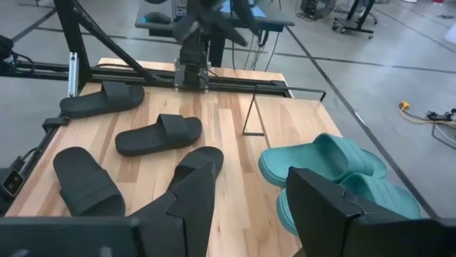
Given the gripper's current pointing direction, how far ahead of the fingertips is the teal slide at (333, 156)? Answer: 0.304 m.
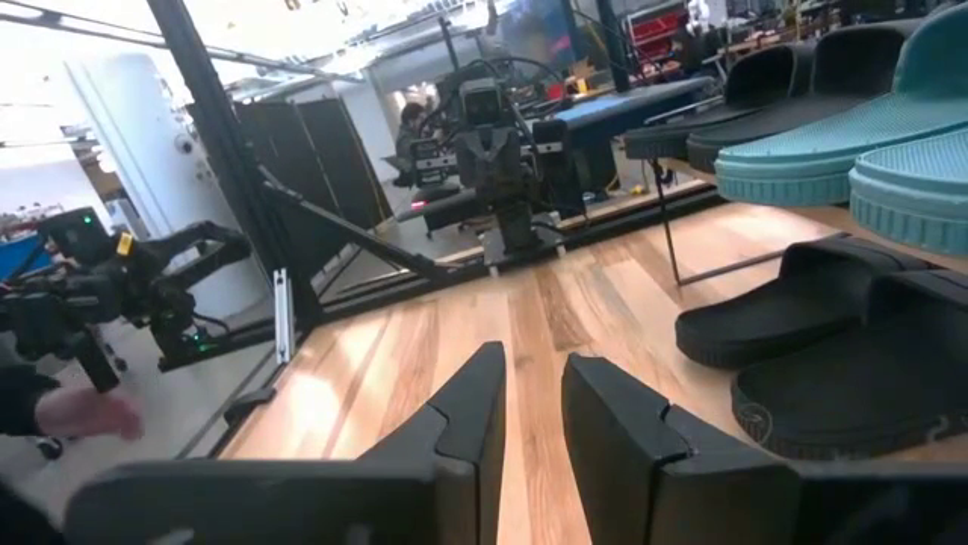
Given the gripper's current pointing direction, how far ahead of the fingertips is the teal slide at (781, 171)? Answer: 0.128 m.
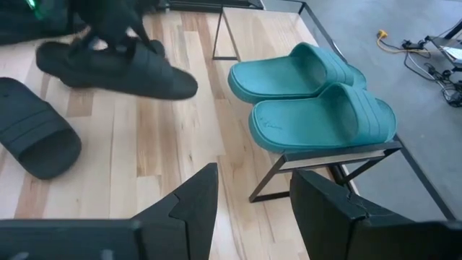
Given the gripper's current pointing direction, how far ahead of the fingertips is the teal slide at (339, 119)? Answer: 0.249 m.
